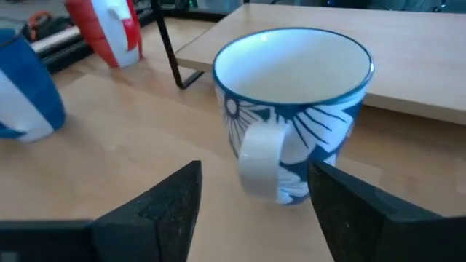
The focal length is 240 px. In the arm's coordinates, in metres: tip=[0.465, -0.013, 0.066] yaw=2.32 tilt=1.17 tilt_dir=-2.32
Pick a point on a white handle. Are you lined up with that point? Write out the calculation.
White handle: pixel (264, 135)
Where the gripper would land if lowered vertically: (256, 171)
Offset right in the picture ~ 0.006 m
Offset up in the picture ~ 0.012 m
Picture right, in the arm's axes = (cos(yaw), sin(yaw)) = (cos(2.32), sin(2.32)) = (-0.681, 0.732)
Picture up, in the arm's axes = (-sin(yaw), cos(yaw)) = (-0.732, -0.681)
Move = offset right * picture right + offset up * picture up = 0.006 * (-0.681, 0.732) + 0.012 * (-0.732, -0.681) = (-0.013, -0.004) m
Goal = tip + move = (0.465, -0.013) + (-0.013, -0.004) = (0.452, -0.017) m
Length of the move = sqrt((-0.013)**2 + (-0.004)**2) = 0.014 m
Lined up (within 0.02 m)? 0.014 < 0.02, so yes
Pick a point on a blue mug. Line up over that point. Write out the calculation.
Blue mug: pixel (293, 73)
Where the gripper would land if lowered vertically: (256, 171)
Offset right in the picture ~ 0.030 m
Offset up in the picture ~ 0.070 m
Picture right, in the arm's axes = (cos(yaw), sin(yaw)) = (cos(2.32), sin(2.32)) = (-0.681, 0.732)
Picture up, in the arm's axes = (-sin(yaw), cos(yaw)) = (-0.732, -0.681)
Move = offset right * picture right + offset up * picture up = 0.030 * (-0.681, 0.732) + 0.070 * (-0.732, -0.681) = (-0.072, -0.026) m
Goal = tip + move = (0.465, -0.013) + (-0.072, -0.026) = (0.393, -0.039) m
Length of the move = sqrt((-0.072)**2 + (-0.026)**2) = 0.077 m
Already lined up (within 0.02 m)? 0.077 >= 0.02, so no
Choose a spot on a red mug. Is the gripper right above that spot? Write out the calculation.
Red mug: pixel (105, 20)
Where the gripper would land if lowered vertically: (256, 171)
Offset right in the picture ~ -0.186 m
Offset up in the picture ~ 0.267 m
Picture right, in the arm's axes = (cos(yaw), sin(yaw)) = (cos(2.32), sin(2.32)) = (-0.681, 0.732)
Picture up, in the arm's axes = (-sin(yaw), cos(yaw)) = (-0.732, -0.681)
Move = offset right * picture right + offset up * picture up = -0.186 * (-0.681, 0.732) + 0.267 * (-0.732, -0.681) = (-0.069, -0.318) m
Goal = tip + move = (0.465, -0.013) + (-0.069, -0.318) = (0.396, -0.331) m
Length of the move = sqrt((-0.069)**2 + (-0.318)**2) = 0.325 m
Lined up (within 0.02 m)? 0.325 >= 0.02, so no
